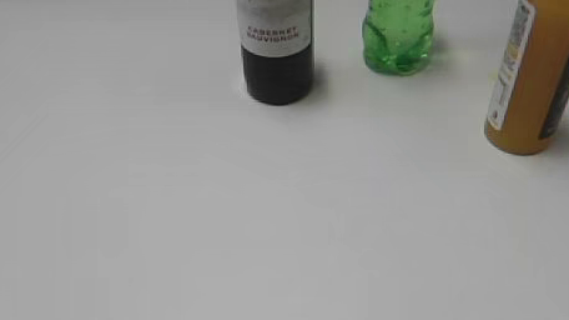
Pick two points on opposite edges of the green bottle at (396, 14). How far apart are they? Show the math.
Physical size ≈ 5.8 cm
Opposite edges: (366, 11), (433, 18)
Apparent size = √((433 - 366)² + (18 - 11)²) = 67 px
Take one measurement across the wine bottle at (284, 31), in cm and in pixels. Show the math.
Physical size ≈ 6.0 cm
Opposite edges: (240, 31), (312, 31)
Apparent size = 312 - 240 = 72 px
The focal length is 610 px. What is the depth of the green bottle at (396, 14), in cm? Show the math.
Distance from the camera = focal length × physical size / apparent size = 610 × 5.8 / 67 = 52.8 cm
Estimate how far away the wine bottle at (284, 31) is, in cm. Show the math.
Distance from the camera = focal length × physical size / apparent size = 610 × 6.0 / 72 = 50.8 cm
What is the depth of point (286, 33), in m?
0.49
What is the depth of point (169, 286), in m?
0.42
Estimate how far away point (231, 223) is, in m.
0.46
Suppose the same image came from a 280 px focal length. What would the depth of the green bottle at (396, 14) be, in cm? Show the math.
Distance from the camera = focal length × physical size / apparent size = 280 × 5.8 / 67 = 24.2 cm
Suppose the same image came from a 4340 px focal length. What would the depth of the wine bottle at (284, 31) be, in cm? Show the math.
Distance from the camera = focal length × physical size / apparent size = 4340 × 6.0 / 72 = 361.7 cm
